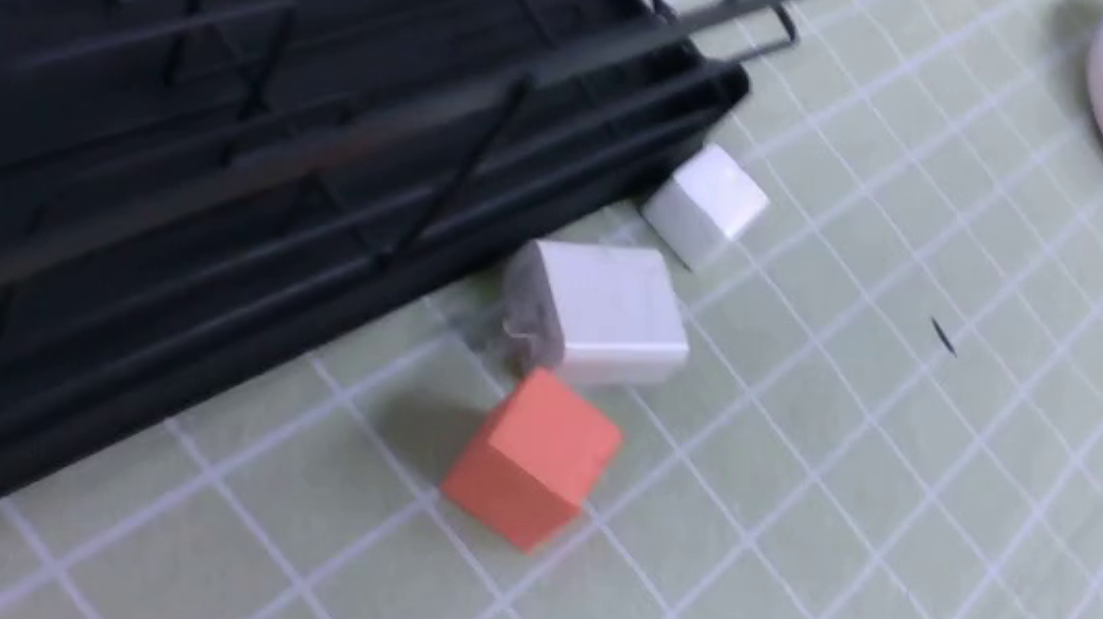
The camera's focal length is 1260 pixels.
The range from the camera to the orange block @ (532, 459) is 36.8 cm.
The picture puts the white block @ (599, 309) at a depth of 41.5 cm.
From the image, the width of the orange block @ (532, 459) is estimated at 3.6 cm.
